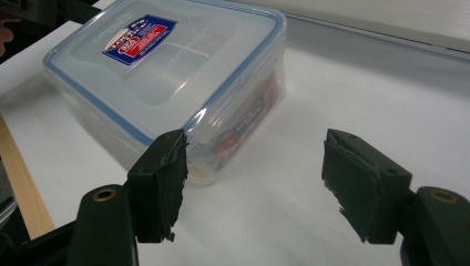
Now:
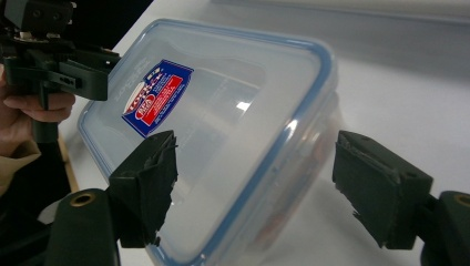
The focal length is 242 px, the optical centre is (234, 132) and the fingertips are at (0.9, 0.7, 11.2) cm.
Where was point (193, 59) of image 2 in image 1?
[175, 15]
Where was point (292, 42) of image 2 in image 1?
[255, 10]
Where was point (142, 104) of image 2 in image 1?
[125, 43]
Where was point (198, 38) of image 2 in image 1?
[181, 2]
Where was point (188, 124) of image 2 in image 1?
[172, 55]
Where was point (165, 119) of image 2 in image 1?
[150, 52]
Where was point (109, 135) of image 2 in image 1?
[85, 67]
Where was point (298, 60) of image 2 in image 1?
[260, 21]
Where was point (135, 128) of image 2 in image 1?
[118, 59]
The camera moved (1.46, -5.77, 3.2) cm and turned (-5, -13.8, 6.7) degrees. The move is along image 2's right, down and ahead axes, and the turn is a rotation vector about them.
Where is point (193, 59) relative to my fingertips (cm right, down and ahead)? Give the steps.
In image 1: (175, 15)
Lens distortion: small
With the camera's turn undone = (175, 15) rotated by (5, 13.8, -6.7) degrees = (219, -3)
Shift in y = -3 − 59 = -62 px
Pixels from centre = -3 − 132 = -135 px
Depth = (focal length × move down − pixels from centre × move ahead) ÷ shift = (242 × (-5.77) − (-135) × 3.2) ÷ (-62) = (-1396.34 − (-432)) ÷ (-62) = -964.34 ÷ (-62) = 15.6 cm
Right of the camera = (x − centre x) × depth ÷ focal length = (193 − 234) × 15.6 ÷ 242 = -2.6 cm
Down from the camera = (y − centre y) × depth ÷ focal length = (59 − 132) × 15.6 ÷ 242 = -4.7 cm
From the fingertips = (right, down, depth) − fingertips = (-2.6, -4.7, 15.6) − (0.9, 0.7, 11.2) = (-3.5, -5.4, 4.4) cm
Is that point where the fingertips would close? no
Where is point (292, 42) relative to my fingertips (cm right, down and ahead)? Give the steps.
In image 1: (255, 10)
Lens distortion: small
With the camera's turn undone = (255, 10) rotated by (5, 13.8, -6.7) degrees = (301, -30)
Shift in y = -30 − 42 = -72 px
Pixels from centre = -30 − 132 = -162 px
Depth = (focal length × move down − pixels from centre × move ahead) ÷ shift = (242 × (-5.77) − (-162) × 3.2) ÷ (-72) = (-1396.34 − (-518.4)) ÷ (-72) = -877.94 ÷ (-72) = 12.2 cm
Right of the camera = (x − centre x) × depth ÷ focal length = (292 − 234) × 12.2 ÷ 242 = 2.9 cm
Down from the camera = (y − centre y) × depth ÷ focal length = (42 − 132) × 12.2 ÷ 242 = -4.5 cm
From the fingertips = (right, down, depth) − fingertips = (2.9, -4.5, 12.2) − (0.9, 0.7, 11.2) = (2.0, -5.2, 1.0) cm
Is that point where the fingertips would close? no
